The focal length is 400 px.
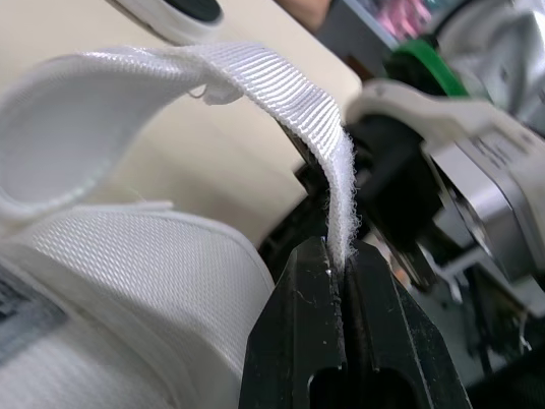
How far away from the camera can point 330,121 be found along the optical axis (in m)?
0.094

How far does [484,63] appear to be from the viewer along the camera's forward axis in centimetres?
16.0

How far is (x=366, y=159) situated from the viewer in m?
0.159

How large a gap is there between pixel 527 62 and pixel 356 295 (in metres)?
0.153

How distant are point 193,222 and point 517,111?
0.148 metres

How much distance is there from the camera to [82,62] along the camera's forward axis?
8.2cm

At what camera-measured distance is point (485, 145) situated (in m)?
0.120

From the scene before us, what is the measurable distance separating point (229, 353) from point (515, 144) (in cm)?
9.7

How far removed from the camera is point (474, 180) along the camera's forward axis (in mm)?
114

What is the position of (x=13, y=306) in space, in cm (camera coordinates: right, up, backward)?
(-4.6, -1.8, -7.3)

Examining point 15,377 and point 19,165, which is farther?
point 19,165

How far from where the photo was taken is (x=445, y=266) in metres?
0.168

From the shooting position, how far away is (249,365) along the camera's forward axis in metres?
0.059

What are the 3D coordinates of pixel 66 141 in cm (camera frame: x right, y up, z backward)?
(-5.2, 1.6, -10.5)

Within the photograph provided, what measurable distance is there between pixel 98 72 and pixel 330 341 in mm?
70

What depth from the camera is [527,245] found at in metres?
0.110

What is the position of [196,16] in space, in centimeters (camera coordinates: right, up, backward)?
(-5.5, 13.7, -30.0)

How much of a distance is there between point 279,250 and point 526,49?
0.433 ft

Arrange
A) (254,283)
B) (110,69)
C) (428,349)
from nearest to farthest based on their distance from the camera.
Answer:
(428,349) → (110,69) → (254,283)

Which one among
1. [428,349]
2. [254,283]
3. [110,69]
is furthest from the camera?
[254,283]

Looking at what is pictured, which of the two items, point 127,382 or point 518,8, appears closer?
point 127,382
